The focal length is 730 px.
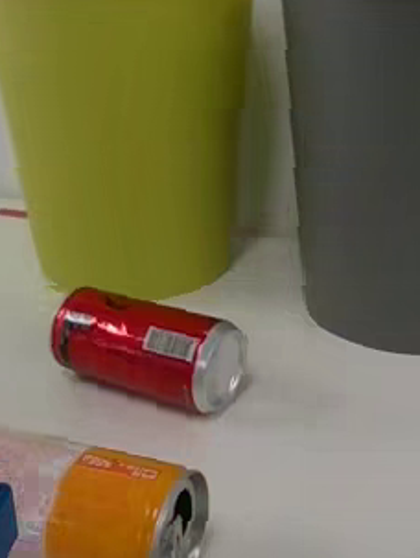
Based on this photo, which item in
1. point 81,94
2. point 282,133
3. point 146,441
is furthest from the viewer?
point 282,133

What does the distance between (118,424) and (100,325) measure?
5.7cm

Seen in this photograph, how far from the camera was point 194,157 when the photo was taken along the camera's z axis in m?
0.514

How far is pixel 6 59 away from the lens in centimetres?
48.9

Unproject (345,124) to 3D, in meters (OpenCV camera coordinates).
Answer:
(0.079, -0.090, 0.417)

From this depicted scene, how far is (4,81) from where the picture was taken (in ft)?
1.655

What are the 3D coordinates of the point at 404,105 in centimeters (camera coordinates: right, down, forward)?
(10.7, -9.6, 39.2)

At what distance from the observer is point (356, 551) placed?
30.7cm

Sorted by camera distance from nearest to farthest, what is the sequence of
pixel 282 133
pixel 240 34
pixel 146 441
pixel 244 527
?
1. pixel 244 527
2. pixel 146 441
3. pixel 240 34
4. pixel 282 133

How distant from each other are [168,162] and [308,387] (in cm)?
18.5

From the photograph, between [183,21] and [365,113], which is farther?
[183,21]

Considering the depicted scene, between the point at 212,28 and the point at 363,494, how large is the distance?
12.15 inches

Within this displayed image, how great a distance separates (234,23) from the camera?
0.493 metres

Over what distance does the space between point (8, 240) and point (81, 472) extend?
424 millimetres

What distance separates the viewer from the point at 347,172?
1.416 feet

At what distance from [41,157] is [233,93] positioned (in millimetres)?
143

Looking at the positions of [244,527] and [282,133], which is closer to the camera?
[244,527]

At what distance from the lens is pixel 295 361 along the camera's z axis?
18.03 inches

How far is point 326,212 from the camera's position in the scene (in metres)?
0.460

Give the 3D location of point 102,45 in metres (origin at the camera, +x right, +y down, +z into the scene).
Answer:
(-0.066, -0.144, 0.454)

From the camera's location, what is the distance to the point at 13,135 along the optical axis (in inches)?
20.88

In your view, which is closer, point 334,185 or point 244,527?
point 244,527
